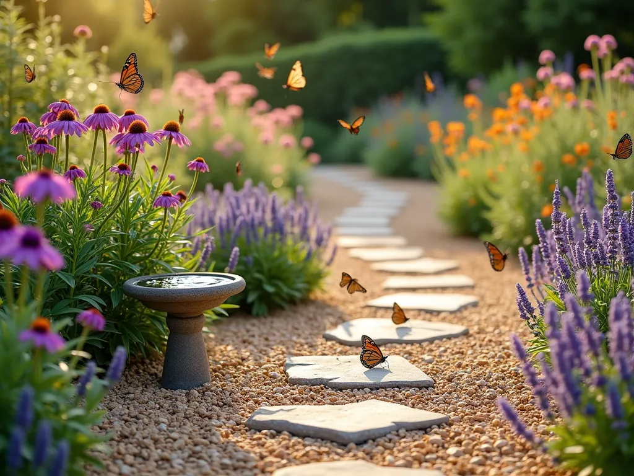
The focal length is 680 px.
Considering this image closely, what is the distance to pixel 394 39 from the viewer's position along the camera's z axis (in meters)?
17.5

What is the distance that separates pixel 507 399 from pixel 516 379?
0.90 feet

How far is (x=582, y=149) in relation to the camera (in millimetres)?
4938

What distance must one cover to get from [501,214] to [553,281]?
123 inches

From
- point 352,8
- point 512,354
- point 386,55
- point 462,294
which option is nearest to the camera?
point 512,354

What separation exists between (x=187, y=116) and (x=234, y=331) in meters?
5.76

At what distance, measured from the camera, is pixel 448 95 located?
13.3 m

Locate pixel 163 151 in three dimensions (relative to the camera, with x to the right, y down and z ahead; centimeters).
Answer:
(-196, -110, 863)

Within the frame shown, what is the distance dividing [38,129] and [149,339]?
115 cm

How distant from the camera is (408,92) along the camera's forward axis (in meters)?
17.2

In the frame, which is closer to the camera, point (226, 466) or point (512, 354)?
point (226, 466)

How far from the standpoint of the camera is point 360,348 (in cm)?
382

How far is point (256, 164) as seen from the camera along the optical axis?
28.9ft

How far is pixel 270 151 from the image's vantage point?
9766 mm

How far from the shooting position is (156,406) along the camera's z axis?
2938 millimetres

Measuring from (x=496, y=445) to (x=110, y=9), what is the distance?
1604 cm

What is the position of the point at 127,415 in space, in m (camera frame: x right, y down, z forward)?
(-0.79, 0.74, 2.81)

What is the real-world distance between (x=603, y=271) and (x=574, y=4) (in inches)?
363

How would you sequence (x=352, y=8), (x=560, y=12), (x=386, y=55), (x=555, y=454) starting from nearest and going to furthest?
(x=555, y=454) → (x=560, y=12) → (x=386, y=55) → (x=352, y=8)

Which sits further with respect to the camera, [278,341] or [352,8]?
[352,8]

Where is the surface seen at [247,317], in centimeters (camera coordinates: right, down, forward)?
(-47, 53, 452)

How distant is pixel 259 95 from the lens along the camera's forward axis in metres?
18.7

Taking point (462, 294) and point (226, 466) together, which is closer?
point (226, 466)
